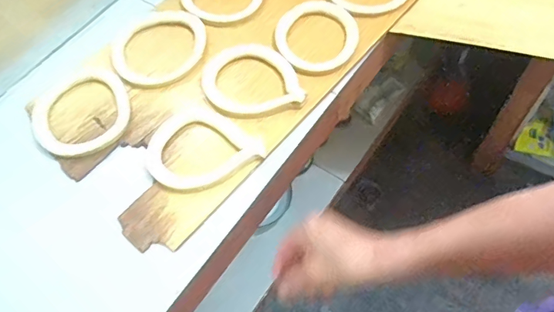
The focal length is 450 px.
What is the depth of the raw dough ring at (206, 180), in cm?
69.7
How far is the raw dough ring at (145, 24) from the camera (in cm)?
81.4
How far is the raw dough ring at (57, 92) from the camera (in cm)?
76.3
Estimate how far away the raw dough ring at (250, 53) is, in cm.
75.6
